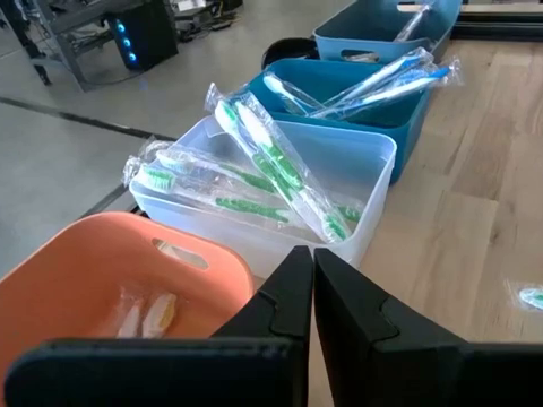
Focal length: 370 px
### How far from the camera would you say the surface at 22,106 is? Use cm. Digits only.
325

### Which is the more faraway one, the surface at 82,187 or the surface at 403,200?
surface at 82,187

### I need to know: is the surface at 36,222 over 100 centimetres from the camera?
yes

